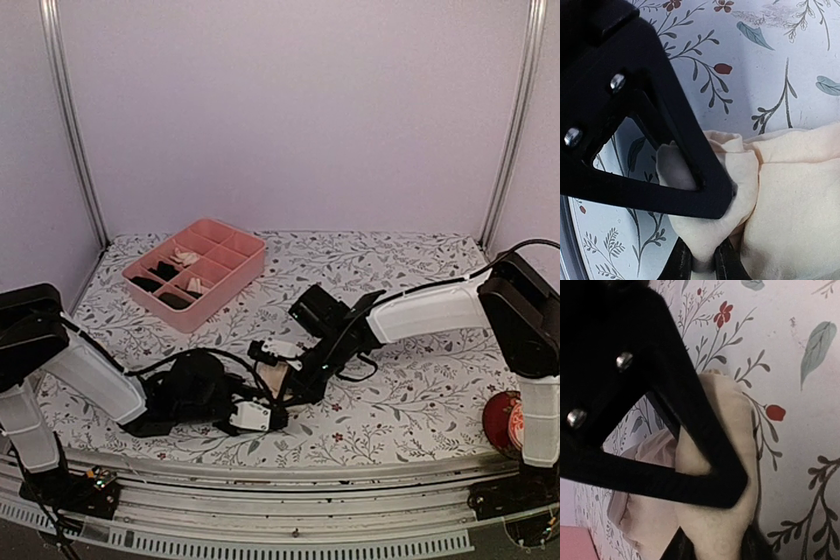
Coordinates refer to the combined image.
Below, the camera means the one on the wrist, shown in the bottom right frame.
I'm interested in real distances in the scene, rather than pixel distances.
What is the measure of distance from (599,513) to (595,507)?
0.024 m

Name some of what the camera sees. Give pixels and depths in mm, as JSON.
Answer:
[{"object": "underwear", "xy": [729, 423], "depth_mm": 96}]

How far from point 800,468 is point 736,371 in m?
0.061

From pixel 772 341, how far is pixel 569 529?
0.432 metres

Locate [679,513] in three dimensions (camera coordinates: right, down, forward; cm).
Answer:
(-0.9, 3.7, 8.4)

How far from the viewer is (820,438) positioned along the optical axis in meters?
0.078

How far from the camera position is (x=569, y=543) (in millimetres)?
304

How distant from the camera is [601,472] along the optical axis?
0.202ft

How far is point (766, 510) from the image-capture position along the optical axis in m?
0.092

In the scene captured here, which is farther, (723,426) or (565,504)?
(565,504)

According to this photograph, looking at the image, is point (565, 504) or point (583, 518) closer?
point (583, 518)

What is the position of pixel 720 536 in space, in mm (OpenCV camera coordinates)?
(7, 43, 76)

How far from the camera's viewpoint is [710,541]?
2.90 inches

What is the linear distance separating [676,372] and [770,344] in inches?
2.15

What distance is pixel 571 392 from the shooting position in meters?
0.055

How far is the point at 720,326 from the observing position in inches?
5.34

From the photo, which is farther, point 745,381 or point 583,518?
point 583,518

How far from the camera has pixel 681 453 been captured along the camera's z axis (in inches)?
3.57
